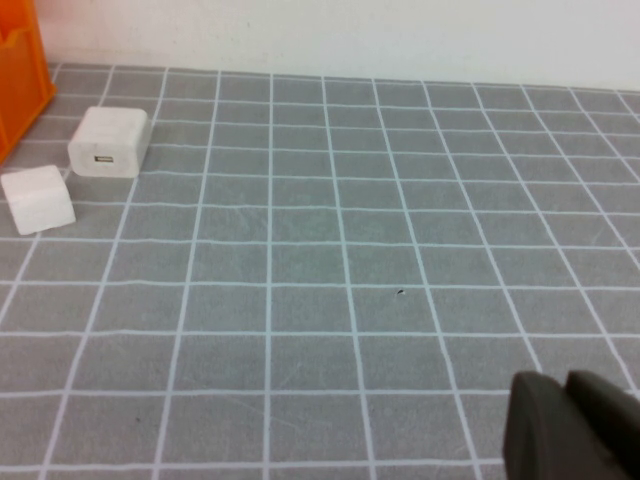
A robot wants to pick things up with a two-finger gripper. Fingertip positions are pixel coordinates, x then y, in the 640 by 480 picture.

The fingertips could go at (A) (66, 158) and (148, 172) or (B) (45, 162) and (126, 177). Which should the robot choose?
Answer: A

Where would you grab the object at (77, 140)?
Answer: [[69, 134], [170, 146]]

